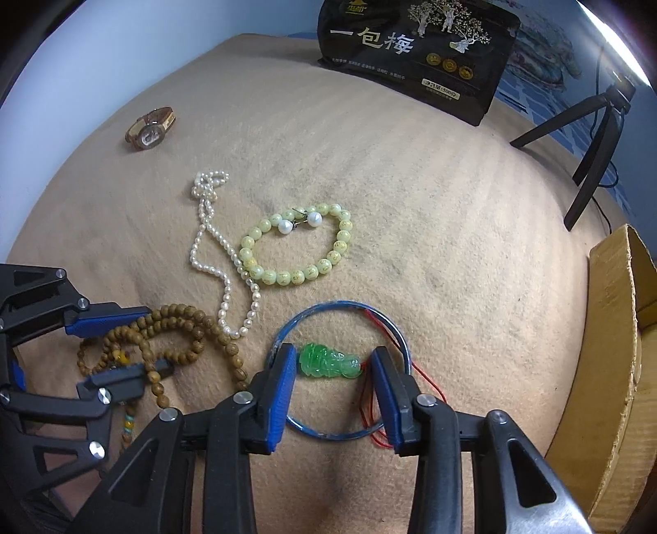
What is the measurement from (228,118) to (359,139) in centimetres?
13.5

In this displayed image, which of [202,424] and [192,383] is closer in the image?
[202,424]

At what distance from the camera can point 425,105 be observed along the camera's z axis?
8.59 inches

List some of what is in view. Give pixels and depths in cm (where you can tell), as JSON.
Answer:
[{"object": "green jade pendant", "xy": [328, 362], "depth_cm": 11.6}, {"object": "pale green bead bracelet", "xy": [296, 275]}, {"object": "black printed bag", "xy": [414, 52]}, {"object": "wristwatch", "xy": [150, 128], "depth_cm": 17.5}, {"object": "cardboard box", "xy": [616, 349]}, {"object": "pearl necklace", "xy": [223, 279]}]

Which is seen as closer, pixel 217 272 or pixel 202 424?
pixel 202 424

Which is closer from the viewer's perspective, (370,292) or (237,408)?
(237,408)

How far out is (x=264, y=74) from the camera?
0.240m

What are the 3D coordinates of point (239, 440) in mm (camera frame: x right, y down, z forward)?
(-26, 44, 58)

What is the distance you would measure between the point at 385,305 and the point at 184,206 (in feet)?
0.499

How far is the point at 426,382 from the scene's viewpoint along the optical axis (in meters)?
0.115

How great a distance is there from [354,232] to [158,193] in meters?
0.160

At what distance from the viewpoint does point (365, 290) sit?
13.3 centimetres

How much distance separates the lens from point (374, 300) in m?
0.132

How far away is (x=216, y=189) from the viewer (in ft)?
0.524

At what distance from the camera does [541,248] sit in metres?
0.151

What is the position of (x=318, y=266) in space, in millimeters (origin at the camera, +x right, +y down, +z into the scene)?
(-7, -10, 135)

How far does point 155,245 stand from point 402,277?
0.533 feet

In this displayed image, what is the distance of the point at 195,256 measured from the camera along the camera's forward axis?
13.9 centimetres
